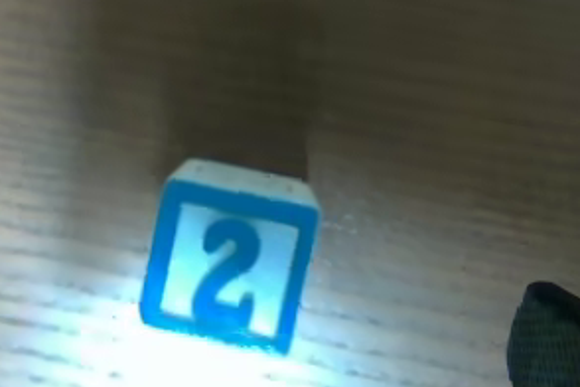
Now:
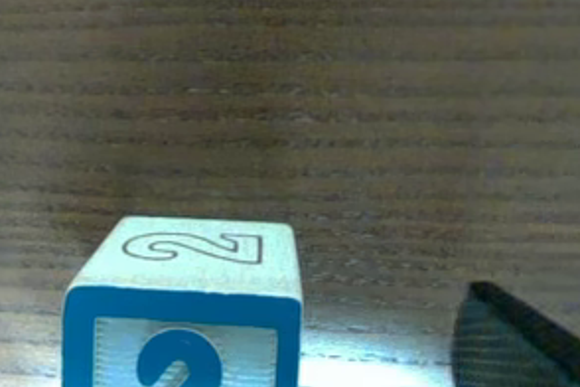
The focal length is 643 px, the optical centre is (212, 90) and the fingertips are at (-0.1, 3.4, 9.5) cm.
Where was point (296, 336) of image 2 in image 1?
[311, 238]
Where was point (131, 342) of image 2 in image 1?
[201, 223]
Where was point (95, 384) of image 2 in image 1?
[175, 247]
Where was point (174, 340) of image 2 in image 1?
[230, 225]
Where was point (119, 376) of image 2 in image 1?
[191, 244]
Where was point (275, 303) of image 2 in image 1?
[301, 209]
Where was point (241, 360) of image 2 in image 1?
[273, 246]
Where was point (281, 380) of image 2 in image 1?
[296, 262]
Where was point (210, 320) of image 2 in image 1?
[255, 215]
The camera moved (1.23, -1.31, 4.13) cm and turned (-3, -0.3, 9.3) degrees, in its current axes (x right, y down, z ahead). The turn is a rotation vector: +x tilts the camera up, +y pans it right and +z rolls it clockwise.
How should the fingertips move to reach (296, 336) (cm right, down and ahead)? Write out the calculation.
In image 1: (311, 238)
Lens distortion: small
Without the rotation = (311, 238) rotated by (3, 0.3, -9.3) degrees = (333, 185)
Shift in y = 185 - 336 = -151 px
Pixels from centre = 185 - 90 = 95 px
Depth = (focal length * move down - pixels from centre * move ahead) / shift = (643 * (-1.31) - 95 * 4.13) / (-151) = (-842.33 - 392.35) / (-151) = -1234.68 / (-151) = 8.2 cm
Right of the camera = (x - centre x) * depth / focal length = (296 - 212) * 8.2 / 643 = 1.1 cm
Down from the camera = (y - centre y) * depth / focal length = (336 - 90) * 8.2 / 643 = 3.1 cm
From the fingertips = (right, down, depth) - fingertips = (1.1, 3.1, 8.2) - (-0.1, 3.4, 9.5) = (1.2, -0.3, -1.3) cm
Between the fingers? yes
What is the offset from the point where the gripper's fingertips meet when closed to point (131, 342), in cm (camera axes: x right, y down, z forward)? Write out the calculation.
In image 1: (201, 223)
Lens distortion: small
Without the rotation = (201, 223) rotated by (3, 0.3, -9.3) degrees = (223, 188)
Shift in y = 188 - 342 = -154 px
Pixels from centre = 188 - 90 = 98 px
Depth = (focal length * move down - pixels from centre * move ahead) / shift = (643 * (-1.31) - 98 * 4.13) / (-154) = (-842.33 - 404.74) / (-154) = -1247.07 / (-154) = 8.1 cm
Right of the camera = (x - centre x) * depth / focal length = (131 - 212) * 8.1 / 643 = -1.0 cm
Down from the camera = (y - centre y) * depth / focal length = (342 - 90) * 8.1 / 643 = 3.2 cm
From the fingertips = (right, down, depth) - fingertips = (-1.0, 3.2, 8.1) - (-0.1, 3.4, 9.5) = (-0.9, -0.2, -1.4) cm
Between the fingers? yes
